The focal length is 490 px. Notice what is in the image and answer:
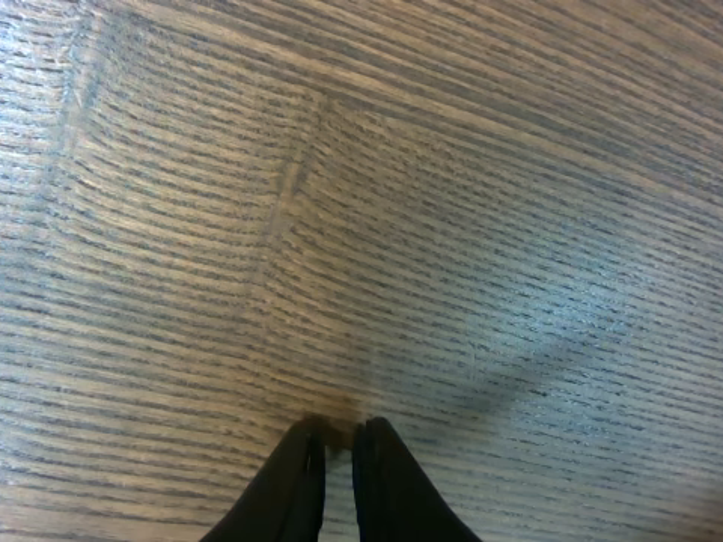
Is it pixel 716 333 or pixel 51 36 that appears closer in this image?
pixel 51 36

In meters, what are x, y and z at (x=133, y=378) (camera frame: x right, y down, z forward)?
(-0.041, 0.019, 0.086)

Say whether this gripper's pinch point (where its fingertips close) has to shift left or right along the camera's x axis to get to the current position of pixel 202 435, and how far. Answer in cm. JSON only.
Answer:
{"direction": "left", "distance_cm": 2.6}

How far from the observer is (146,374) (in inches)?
3.42

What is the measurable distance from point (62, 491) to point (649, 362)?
126 millimetres

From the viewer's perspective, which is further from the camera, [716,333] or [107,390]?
[716,333]

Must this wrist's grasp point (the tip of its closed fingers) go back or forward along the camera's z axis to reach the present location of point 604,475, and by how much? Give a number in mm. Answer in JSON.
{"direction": "forward", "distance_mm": 23}

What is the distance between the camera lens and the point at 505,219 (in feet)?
0.32

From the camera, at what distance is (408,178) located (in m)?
0.09

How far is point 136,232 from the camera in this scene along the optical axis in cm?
8.2

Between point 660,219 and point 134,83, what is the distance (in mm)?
107

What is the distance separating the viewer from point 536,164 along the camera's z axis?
97 mm

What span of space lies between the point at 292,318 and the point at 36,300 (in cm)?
4.4

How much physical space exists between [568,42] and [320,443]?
0.09 metres

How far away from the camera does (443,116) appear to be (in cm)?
9.1

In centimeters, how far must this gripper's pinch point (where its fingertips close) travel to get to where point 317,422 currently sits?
0.6

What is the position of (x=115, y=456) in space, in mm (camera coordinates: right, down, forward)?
(-46, 35, 88)

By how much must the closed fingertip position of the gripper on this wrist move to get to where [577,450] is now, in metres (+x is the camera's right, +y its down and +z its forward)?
(0.054, 0.008, 0.019)

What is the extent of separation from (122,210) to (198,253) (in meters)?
0.01

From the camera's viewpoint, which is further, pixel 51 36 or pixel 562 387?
pixel 562 387

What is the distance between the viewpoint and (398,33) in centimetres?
8.6

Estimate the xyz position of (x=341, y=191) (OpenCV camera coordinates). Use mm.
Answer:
(-4, -14, 89)

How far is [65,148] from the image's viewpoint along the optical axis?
0.08m

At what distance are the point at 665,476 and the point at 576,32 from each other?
107mm

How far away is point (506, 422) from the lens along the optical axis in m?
0.11
